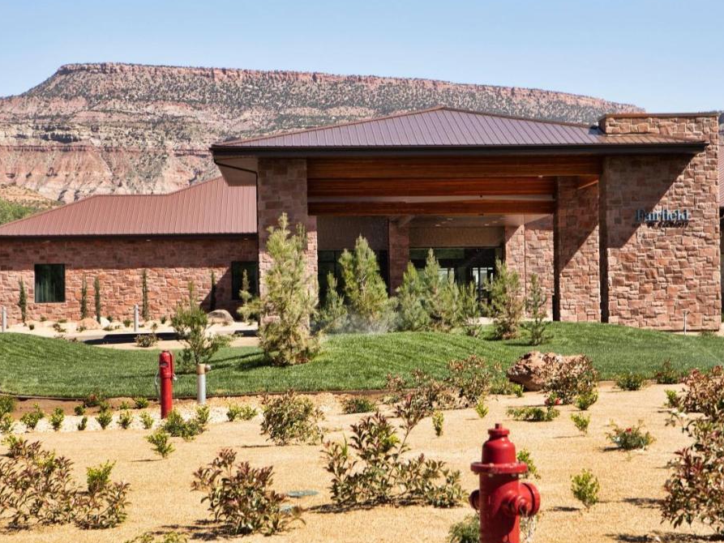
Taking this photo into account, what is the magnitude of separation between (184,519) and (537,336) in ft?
48.3

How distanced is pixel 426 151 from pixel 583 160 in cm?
400

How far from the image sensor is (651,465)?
29.2 feet

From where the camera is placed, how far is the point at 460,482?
827cm

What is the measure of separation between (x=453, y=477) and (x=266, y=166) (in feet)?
53.2

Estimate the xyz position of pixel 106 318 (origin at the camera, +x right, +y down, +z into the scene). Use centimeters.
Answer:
(-910, 169, 3840)

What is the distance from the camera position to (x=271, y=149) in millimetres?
22845

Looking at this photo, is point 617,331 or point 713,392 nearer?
point 713,392

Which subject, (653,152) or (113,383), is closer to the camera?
(113,383)

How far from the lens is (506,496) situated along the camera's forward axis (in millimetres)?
5760

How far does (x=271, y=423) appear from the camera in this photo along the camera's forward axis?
1112 centimetres

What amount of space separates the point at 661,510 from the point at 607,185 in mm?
18012

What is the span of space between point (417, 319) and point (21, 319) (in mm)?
19407

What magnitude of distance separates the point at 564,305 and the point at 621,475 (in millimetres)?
20041

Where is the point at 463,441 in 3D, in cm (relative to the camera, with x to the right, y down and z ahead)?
(102, 171, 1065)

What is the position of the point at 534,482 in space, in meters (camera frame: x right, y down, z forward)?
(1.36, 1.66, 8.30)

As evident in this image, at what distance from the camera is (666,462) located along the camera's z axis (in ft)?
29.6

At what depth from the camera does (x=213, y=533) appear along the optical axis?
23.4 feet

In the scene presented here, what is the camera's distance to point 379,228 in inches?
1579

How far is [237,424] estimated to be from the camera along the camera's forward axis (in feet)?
43.0

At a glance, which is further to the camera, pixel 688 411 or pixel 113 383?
pixel 113 383

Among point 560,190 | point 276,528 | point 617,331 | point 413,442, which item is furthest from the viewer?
point 560,190

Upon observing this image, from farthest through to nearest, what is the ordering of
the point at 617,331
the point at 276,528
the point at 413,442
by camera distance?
the point at 617,331 → the point at 413,442 → the point at 276,528
